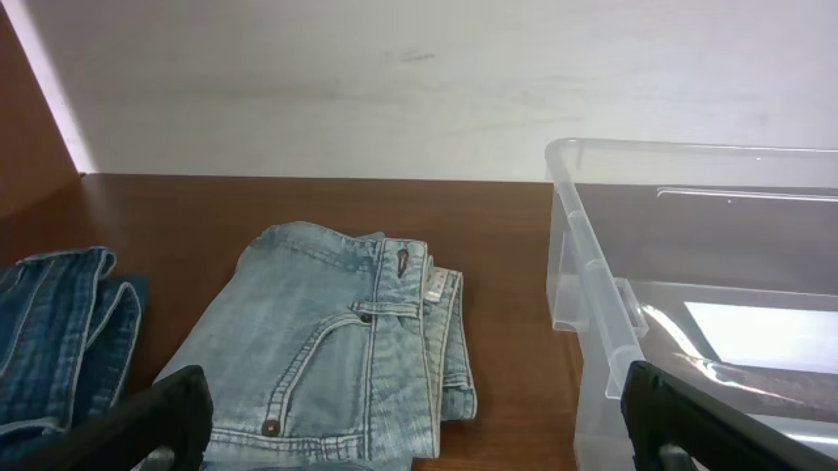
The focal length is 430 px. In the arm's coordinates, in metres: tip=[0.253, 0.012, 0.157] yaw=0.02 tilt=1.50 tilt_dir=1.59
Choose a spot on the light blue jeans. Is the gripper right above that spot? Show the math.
Light blue jeans: pixel (324, 346)
Going straight down, the gripper lands: below the image
Gap right in the image ~ -0.066 m
Gap up in the image ~ 0.152 m
Image right, in the arm's axes = (cos(yaw), sin(yaw)) = (cos(0.02), sin(0.02)) = (1.000, 0.020)
Image up, in the arm's axes = (-sin(yaw), cos(yaw)) = (-0.020, 1.000)
Move = gap right * image right + gap up * image up = -0.066 * (1.000, 0.020) + 0.152 * (-0.020, 1.000) = (-0.069, 0.151) m
Goal = tip + move = (0.253, 0.012) + (-0.069, 0.151) = (0.184, 0.163) m
Distance to move = sqrt((-0.069)**2 + 0.151**2) = 0.166 m
Lined up (within 0.02 m)? 0.166 >= 0.02, so no
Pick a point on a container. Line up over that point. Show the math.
Container: pixel (694, 262)
Going straight down, the gripper lands: below the image
Gap right in the image ~ 0.250 m
Gap up in the image ~ 0.256 m
Image right, in the arm's axes = (cos(yaw), sin(yaw)) = (cos(0.02), sin(0.02)) = (1.000, 0.020)
Image up, in the arm's axes = (-sin(yaw), cos(yaw)) = (-0.020, 1.000)
Move = gap right * image right + gap up * image up = 0.250 * (1.000, 0.020) + 0.256 * (-0.020, 1.000) = (0.245, 0.261) m
Goal = tip + move = (0.253, 0.012) + (0.245, 0.261) = (0.498, 0.273) m
Distance to move = sqrt(0.245**2 + 0.261**2) = 0.358 m
Already lined up (within 0.02 m)? 0.358 >= 0.02, so no
